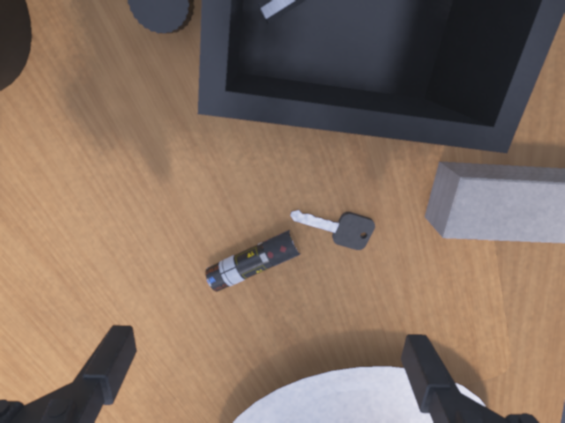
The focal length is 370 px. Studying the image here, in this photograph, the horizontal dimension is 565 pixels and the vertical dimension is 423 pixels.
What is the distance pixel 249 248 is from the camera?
0.641 feet

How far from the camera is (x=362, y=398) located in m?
0.252

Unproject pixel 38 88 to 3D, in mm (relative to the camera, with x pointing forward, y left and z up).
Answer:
(162, 106, 54)

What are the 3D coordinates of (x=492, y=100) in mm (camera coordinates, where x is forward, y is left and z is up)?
(119, -67, 36)

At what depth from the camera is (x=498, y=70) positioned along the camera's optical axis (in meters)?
0.117

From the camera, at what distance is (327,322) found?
0.226 metres

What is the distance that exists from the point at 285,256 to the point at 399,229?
0.064m

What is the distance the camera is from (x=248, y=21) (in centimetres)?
15.1

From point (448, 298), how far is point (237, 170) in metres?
0.146

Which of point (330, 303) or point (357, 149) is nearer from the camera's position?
point (357, 149)

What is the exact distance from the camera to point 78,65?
15.8cm

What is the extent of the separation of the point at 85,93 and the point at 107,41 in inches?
0.98

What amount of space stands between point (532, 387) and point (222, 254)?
238 millimetres

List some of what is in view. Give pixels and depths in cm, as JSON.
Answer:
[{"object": "battery", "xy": [252, 261], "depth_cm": 18.9}, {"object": "block", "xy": [498, 203], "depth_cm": 16.9}, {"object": "cap", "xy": [162, 14], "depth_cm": 14.0}, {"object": "key", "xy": [342, 227], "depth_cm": 19.4}]

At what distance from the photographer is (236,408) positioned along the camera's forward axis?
0.256 m

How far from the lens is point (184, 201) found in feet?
0.616

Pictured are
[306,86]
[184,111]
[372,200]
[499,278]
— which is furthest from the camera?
[499,278]

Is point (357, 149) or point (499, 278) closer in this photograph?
point (357, 149)
